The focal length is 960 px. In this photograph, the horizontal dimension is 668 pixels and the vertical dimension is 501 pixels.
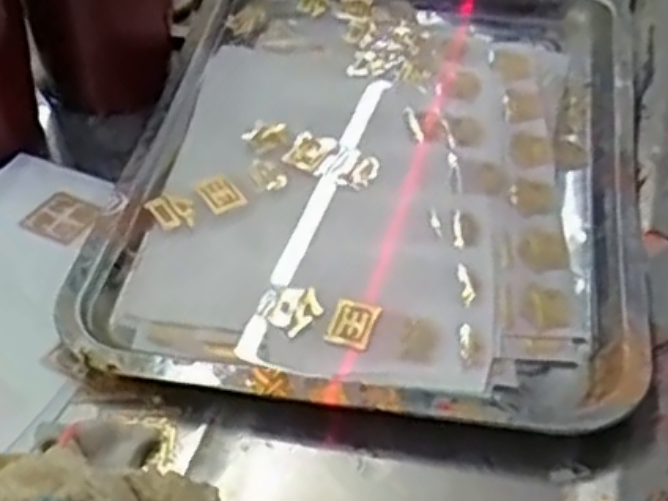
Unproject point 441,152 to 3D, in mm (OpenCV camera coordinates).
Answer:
(58, -52, 525)

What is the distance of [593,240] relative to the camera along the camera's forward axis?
0.464 metres

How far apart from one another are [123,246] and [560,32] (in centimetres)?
30.5

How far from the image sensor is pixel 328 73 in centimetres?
57.3

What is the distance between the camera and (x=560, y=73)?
57.8 centimetres

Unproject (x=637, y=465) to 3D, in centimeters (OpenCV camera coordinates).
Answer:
(12.0, 8.5, 37.9)

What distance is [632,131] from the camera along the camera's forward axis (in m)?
0.530

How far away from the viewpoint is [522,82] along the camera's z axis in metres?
0.575

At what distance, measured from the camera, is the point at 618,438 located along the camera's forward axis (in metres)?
0.387

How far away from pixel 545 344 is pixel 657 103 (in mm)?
213

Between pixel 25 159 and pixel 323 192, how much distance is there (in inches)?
6.61

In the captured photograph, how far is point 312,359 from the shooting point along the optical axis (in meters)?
0.415

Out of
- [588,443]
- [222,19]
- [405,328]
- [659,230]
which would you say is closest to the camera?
[588,443]

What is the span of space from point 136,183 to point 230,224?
52mm

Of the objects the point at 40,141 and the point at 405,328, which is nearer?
the point at 405,328

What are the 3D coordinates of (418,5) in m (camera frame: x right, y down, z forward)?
(0.053, -0.155, 0.632)

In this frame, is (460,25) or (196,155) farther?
(460,25)

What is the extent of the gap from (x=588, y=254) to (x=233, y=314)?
0.555ft

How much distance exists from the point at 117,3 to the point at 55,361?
0.218 meters

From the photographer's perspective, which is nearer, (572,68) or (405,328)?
(405,328)

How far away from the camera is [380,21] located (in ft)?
2.009

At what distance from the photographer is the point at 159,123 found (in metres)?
0.517

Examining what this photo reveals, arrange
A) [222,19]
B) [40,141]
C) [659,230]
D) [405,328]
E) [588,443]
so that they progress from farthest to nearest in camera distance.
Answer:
[222,19]
[40,141]
[659,230]
[405,328]
[588,443]
